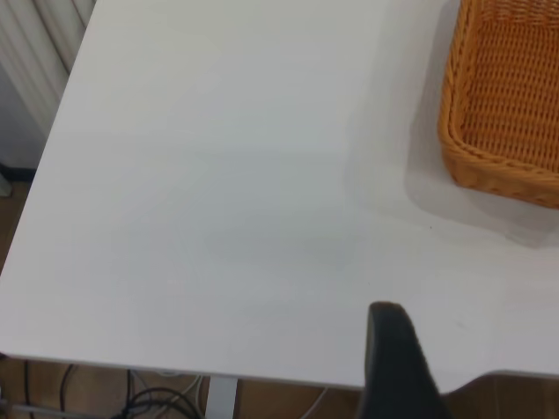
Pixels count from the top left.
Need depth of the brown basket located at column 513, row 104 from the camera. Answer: It's 22.2 inches away.
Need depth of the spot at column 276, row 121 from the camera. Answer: It's 22.8 inches away.
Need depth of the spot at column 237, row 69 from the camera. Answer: It's 24.1 inches away.
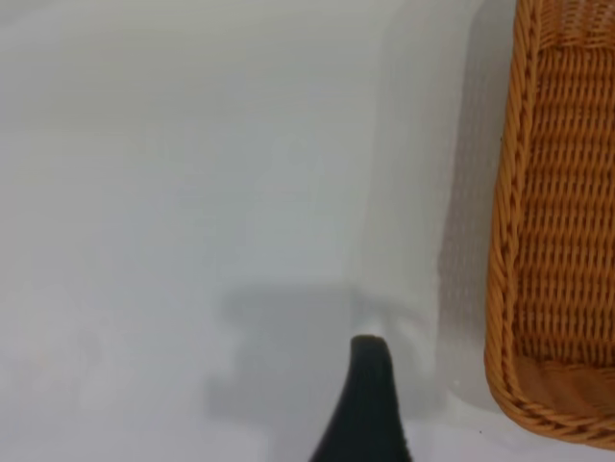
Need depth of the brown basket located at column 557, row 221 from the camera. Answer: It's 16.1 inches away.
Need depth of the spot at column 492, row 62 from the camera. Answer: It's 17.4 inches away.
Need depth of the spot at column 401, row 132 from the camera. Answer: It's 17.3 inches away.
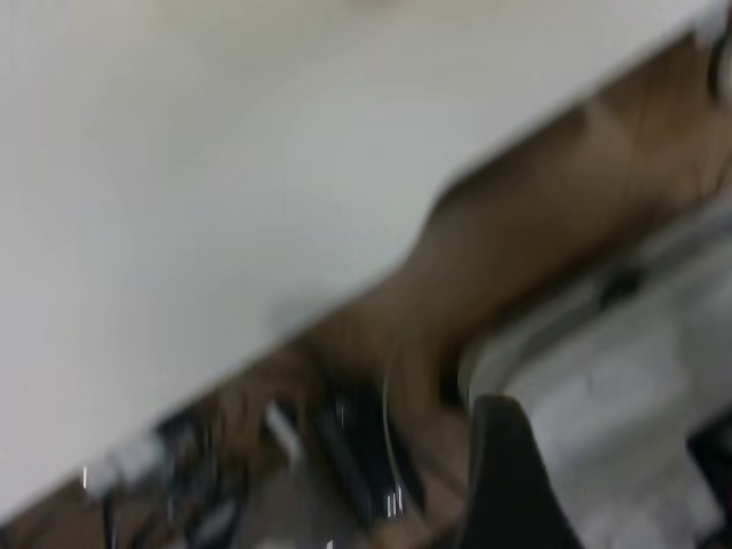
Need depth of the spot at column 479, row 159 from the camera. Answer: It's 16.6 inches away.
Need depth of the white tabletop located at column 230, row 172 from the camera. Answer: It's 16.4 inches away.
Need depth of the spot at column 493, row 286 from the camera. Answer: It's 20.2 inches away.
